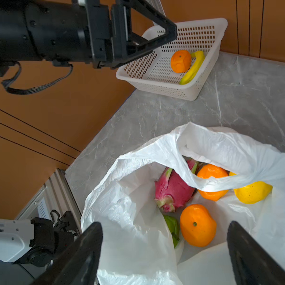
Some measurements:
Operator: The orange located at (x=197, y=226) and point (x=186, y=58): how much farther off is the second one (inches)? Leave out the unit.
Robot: 9.0
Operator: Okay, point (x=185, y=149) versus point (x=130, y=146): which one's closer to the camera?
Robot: point (x=185, y=149)
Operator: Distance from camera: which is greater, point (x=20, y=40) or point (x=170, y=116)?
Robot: point (x=170, y=116)
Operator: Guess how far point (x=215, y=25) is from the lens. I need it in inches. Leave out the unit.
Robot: 18.3
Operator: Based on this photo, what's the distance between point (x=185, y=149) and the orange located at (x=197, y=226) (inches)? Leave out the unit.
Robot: 7.2
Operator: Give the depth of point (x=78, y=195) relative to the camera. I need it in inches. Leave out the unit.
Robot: 23.4
